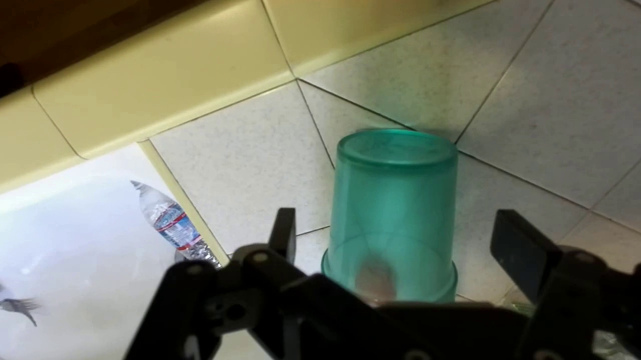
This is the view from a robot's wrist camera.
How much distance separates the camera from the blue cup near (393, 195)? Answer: About 19.8 cm.
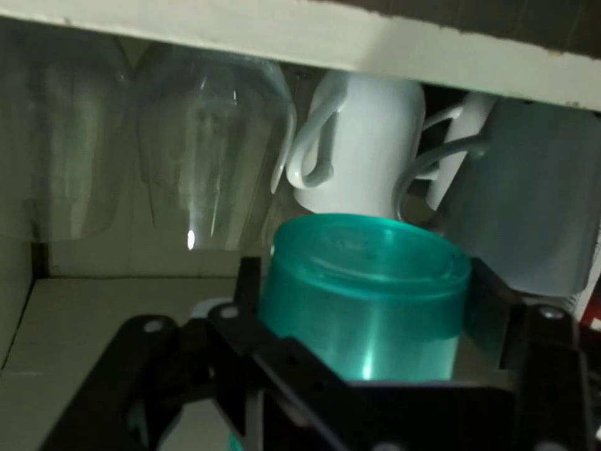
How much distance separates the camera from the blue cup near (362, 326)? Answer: About 13.7 cm.
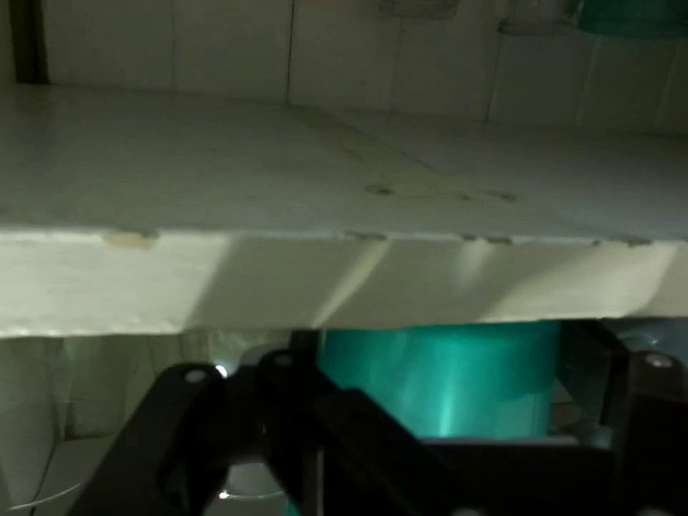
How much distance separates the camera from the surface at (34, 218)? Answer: About 9.2 cm.
